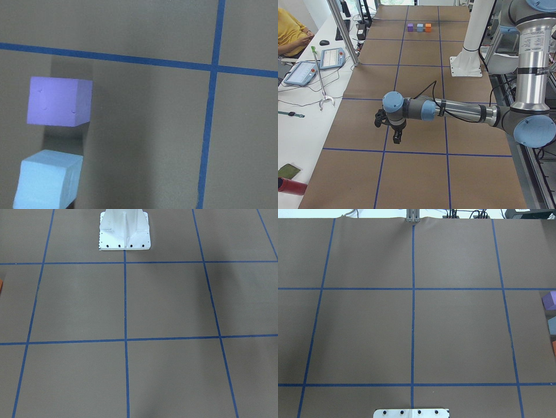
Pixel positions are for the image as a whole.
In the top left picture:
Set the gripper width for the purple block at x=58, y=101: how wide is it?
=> Around 8.0 cm.
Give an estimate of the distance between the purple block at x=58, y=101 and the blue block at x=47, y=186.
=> Around 9.9 cm.
